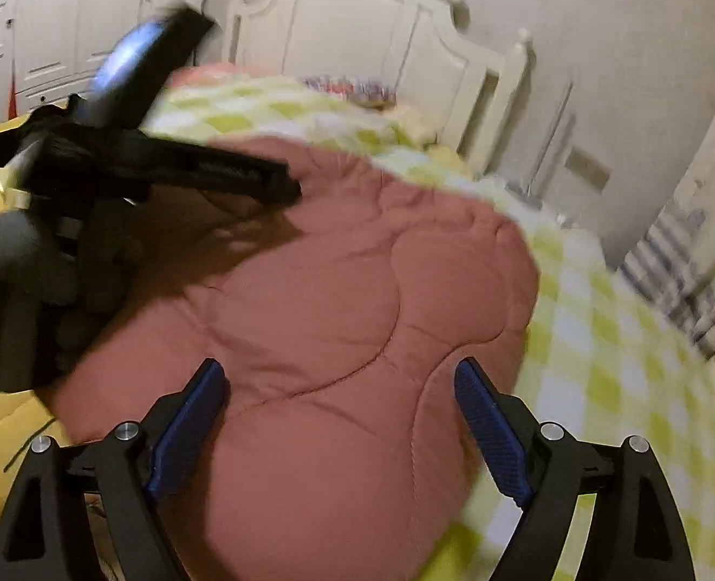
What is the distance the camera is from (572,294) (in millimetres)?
349

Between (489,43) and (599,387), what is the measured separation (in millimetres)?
1072

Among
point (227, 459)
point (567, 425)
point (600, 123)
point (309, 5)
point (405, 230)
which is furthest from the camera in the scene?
point (309, 5)

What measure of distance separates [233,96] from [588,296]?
0.563 meters

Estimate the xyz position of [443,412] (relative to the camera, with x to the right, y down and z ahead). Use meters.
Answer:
(0.032, 0.045, 0.115)

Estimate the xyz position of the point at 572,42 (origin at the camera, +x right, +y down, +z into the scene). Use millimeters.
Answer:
(682, -749, 653)

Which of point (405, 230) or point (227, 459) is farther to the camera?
point (405, 230)

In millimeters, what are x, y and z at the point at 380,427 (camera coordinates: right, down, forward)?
(8, 45, 104)

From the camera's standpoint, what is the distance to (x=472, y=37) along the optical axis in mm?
828

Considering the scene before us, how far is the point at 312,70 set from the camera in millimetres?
1154

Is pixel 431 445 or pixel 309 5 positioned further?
pixel 309 5

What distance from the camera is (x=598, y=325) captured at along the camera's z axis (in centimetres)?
31.7

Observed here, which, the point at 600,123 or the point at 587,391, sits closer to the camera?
the point at 587,391

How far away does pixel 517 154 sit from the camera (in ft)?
3.138

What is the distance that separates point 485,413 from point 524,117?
3.651 ft

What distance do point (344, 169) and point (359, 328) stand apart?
0.137 metres

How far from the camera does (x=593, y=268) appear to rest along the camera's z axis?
41.7 cm

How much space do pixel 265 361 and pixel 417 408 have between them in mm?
57

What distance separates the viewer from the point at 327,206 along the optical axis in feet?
0.611

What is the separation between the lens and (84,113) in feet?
0.293

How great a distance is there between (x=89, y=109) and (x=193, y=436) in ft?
0.443

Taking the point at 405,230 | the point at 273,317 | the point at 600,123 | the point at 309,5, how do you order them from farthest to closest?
the point at 309,5, the point at 600,123, the point at 405,230, the point at 273,317

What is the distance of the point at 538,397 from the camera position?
0.748ft
